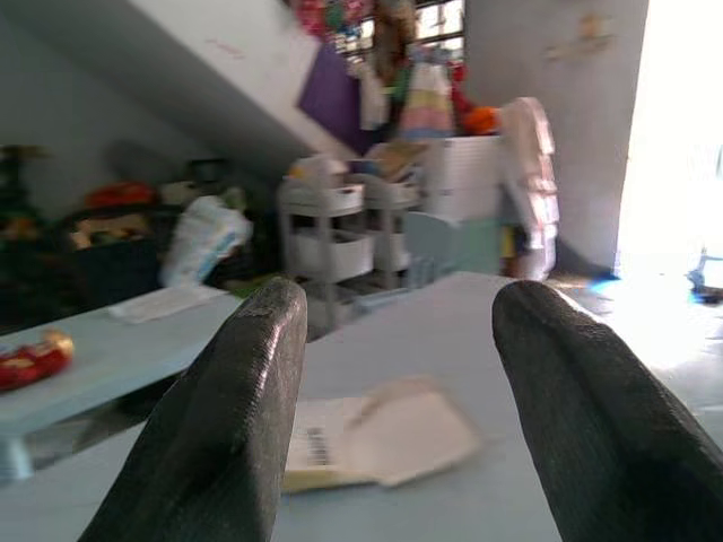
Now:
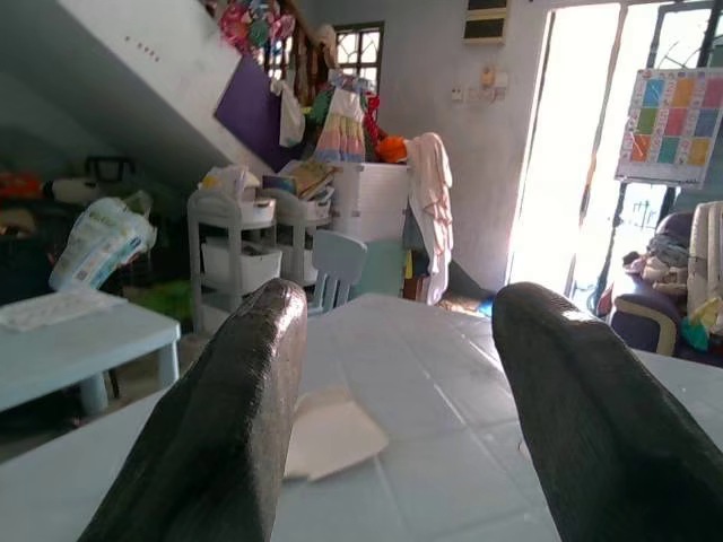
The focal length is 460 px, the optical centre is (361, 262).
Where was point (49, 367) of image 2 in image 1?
[158, 357]
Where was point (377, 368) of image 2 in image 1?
[466, 354]
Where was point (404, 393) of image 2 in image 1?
[499, 383]
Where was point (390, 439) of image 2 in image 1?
[479, 438]
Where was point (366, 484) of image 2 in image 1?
[450, 495]
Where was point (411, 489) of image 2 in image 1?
[507, 503]
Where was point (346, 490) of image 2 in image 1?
[426, 501]
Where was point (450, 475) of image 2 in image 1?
hidden
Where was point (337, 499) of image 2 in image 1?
[414, 512]
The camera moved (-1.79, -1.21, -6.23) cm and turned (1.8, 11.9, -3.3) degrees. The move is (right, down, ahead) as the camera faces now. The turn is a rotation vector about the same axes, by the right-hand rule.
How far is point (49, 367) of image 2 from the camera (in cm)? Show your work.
Same point in image 1: (158, 357)
Lens distortion: small
With the camera's turn undone = (158, 357) rotated by (-1.8, -11.9, 3.3) degrees = (22, 369)
Shift in x = 22 - 49 = -27 px
Pixels from centre = 22 - 361 = -339 px
Depth = (focal length · move right - pixels from centre · move ahead) / shift = (460 · (-1.79) - (-339) · (-6.23)) / (-27) = (-823.4 - 2111.97) / (-27) = -2935.37 / (-27) = 108.7 cm
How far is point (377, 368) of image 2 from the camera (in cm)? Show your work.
Same point in image 1: (466, 354)
Lens distortion: small
With the camera's turn undone = (466, 354) rotated by (-1.8, -11.9, 3.3) degrees = (363, 370)
Shift in x = 363 - 377 = -14 px
Pixels from centre = 363 - 361 = 2 px
Depth = (focal length · move right - pixels from centre · move ahead) / shift = (460 · (-1.79) - 2 · (-6.23)) / (-14) = (-823.4 - (-12.46)) / (-14) = -810.94 / (-14) = 57.9 cm
